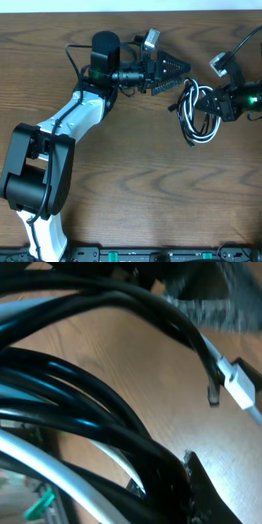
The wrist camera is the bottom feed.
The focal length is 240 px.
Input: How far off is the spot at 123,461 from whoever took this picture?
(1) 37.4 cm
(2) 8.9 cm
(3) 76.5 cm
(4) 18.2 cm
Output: (2) 8.9 cm
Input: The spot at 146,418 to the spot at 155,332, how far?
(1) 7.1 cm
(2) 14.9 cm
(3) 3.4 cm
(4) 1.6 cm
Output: (2) 14.9 cm
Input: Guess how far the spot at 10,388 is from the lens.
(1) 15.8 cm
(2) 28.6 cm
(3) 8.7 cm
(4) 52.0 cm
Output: (3) 8.7 cm
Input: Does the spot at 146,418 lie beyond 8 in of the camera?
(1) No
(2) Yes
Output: (2) Yes
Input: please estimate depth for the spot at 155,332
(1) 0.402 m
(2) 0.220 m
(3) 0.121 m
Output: (1) 0.402 m
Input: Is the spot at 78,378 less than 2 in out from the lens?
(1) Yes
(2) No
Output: (2) No
